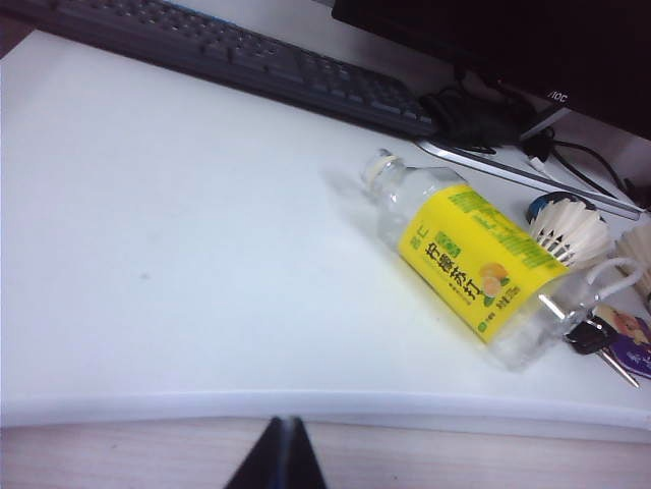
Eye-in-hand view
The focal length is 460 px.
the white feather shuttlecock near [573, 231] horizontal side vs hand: Right.
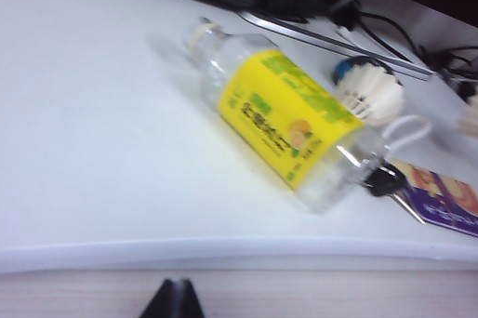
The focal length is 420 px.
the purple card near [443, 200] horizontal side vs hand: Right.
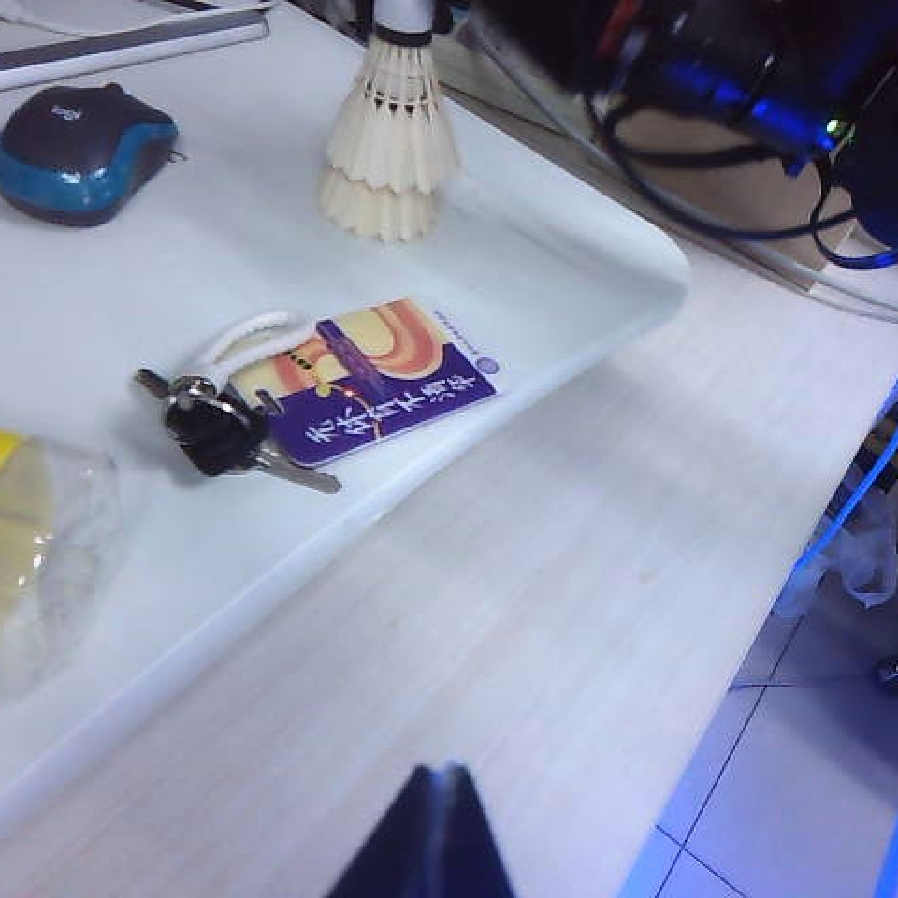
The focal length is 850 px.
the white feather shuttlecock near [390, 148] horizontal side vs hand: Left.
